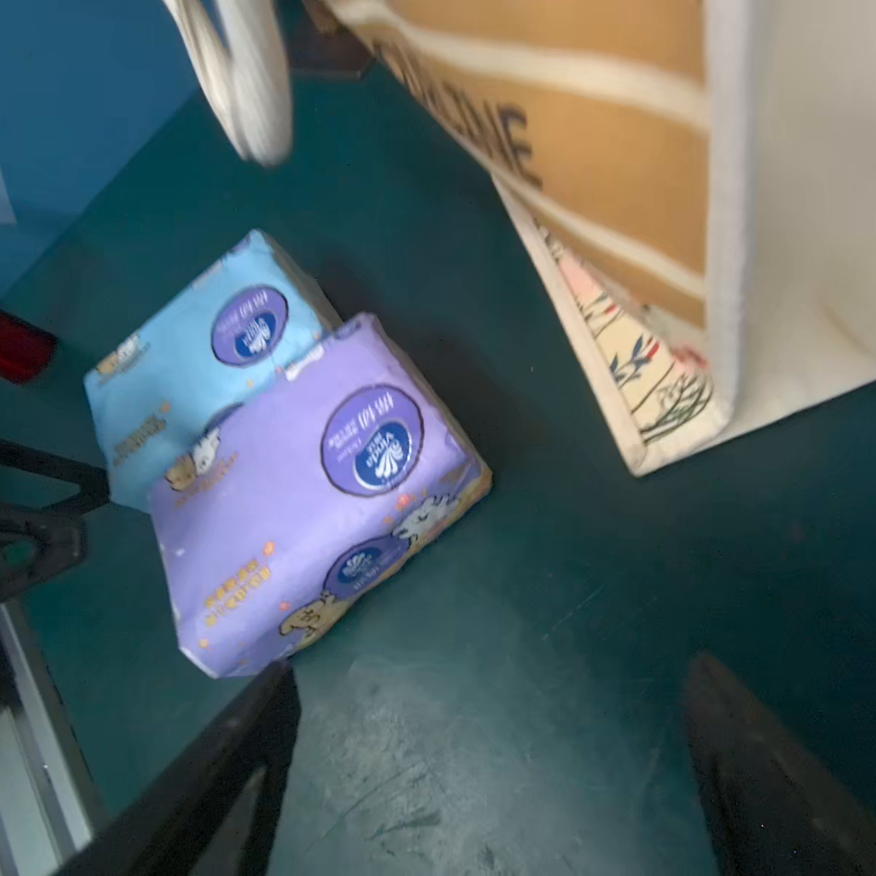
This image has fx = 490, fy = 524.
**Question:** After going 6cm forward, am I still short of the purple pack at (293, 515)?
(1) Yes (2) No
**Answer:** 1

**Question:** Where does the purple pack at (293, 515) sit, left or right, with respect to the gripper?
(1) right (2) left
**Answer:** 2

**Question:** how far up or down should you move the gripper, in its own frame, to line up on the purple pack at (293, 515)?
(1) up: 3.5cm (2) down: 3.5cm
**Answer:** 2

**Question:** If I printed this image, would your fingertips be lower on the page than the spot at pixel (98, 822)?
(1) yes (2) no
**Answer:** 2

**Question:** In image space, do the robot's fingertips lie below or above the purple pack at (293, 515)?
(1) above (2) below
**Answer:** 2

